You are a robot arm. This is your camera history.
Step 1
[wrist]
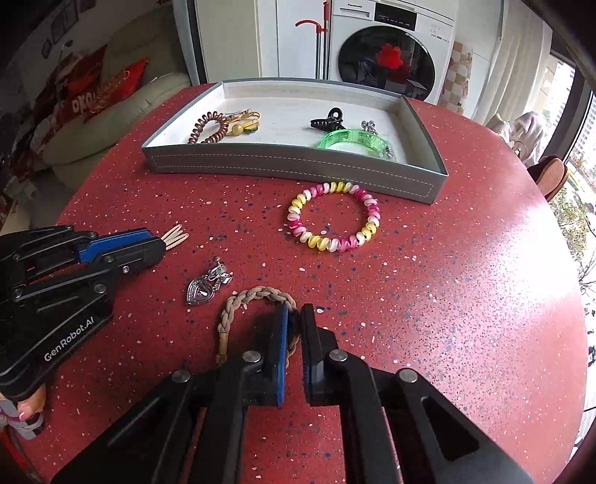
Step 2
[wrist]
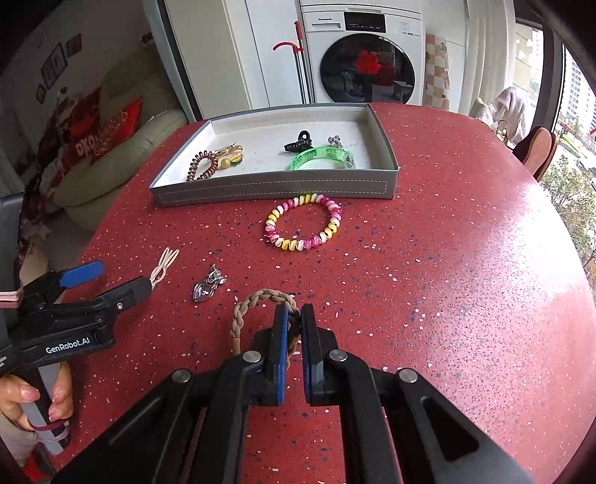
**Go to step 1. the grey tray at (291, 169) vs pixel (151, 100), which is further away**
Seen from the camera, of the grey tray at (291, 169) and pixel (151, 100) the further one is pixel (151, 100).

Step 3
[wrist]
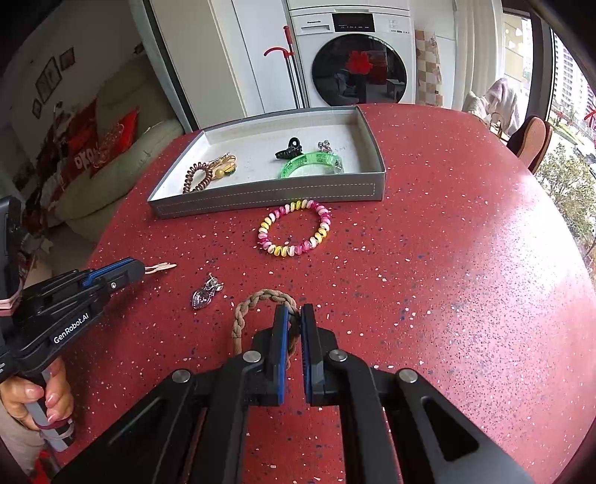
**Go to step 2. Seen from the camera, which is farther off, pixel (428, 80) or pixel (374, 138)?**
Of pixel (428, 80) and pixel (374, 138), the more distant from the viewpoint is pixel (428, 80).

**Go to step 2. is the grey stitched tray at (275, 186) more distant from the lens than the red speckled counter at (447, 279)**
yes

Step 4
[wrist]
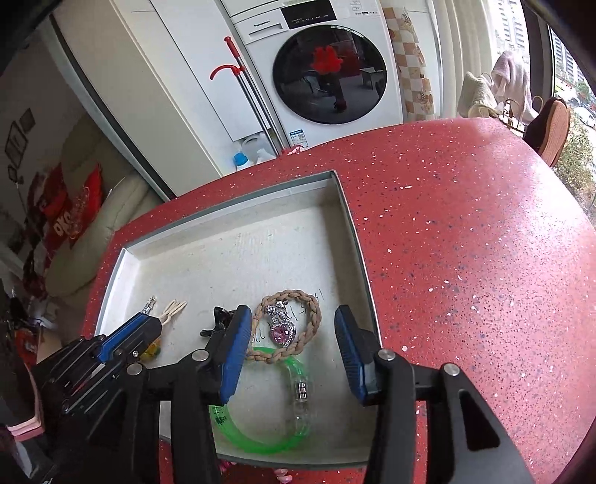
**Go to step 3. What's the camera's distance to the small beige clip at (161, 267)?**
Relative to the camera, the small beige clip at (161, 267) sits at a depth of 217 millimetres.

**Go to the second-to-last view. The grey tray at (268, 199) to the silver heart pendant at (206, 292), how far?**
The segment joining the grey tray at (268, 199) and the silver heart pendant at (206, 292) has a length of 115 millimetres.

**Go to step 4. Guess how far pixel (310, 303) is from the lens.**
Pixel (310, 303) is at a depth of 153 millimetres.

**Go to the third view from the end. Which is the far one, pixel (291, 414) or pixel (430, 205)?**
Checking pixel (291, 414) against pixel (430, 205), the farther from the camera turns out to be pixel (430, 205).

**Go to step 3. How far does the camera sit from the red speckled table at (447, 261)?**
In camera coordinates, the red speckled table at (447, 261) has a depth of 169 millimetres.

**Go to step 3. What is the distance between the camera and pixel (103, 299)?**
The camera sees pixel (103, 299) at a depth of 120 millimetres.

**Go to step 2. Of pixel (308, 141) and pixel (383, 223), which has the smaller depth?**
Looking at pixel (308, 141) and pixel (383, 223), what sits nearer the lens is pixel (383, 223).

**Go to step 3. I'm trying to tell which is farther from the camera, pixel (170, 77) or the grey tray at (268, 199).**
Of pixel (170, 77) and the grey tray at (268, 199), the one farther from the camera is pixel (170, 77).

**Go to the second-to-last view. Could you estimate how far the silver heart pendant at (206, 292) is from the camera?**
The image puts the silver heart pendant at (206, 292) at a depth of 194 millimetres.

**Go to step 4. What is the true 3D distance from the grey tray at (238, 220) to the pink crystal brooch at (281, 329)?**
The 3D distance between the grey tray at (238, 220) and the pink crystal brooch at (281, 329) comes to 126 millimetres.

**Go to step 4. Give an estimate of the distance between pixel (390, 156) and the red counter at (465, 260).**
The distance separating pixel (390, 156) and the red counter at (465, 260) is roughly 148 millimetres.

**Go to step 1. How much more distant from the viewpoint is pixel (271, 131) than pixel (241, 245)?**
Along the viewing axis, pixel (271, 131) lies beyond pixel (241, 245) by 75 millimetres.

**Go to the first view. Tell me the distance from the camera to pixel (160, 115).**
Pixel (160, 115) sits 313 millimetres from the camera.

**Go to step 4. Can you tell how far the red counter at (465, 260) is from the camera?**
The range from the camera to the red counter at (465, 260) is 139 millimetres.

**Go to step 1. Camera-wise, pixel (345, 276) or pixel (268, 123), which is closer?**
From the camera's viewpoint, the closer of pixel (345, 276) and pixel (268, 123) is pixel (345, 276).

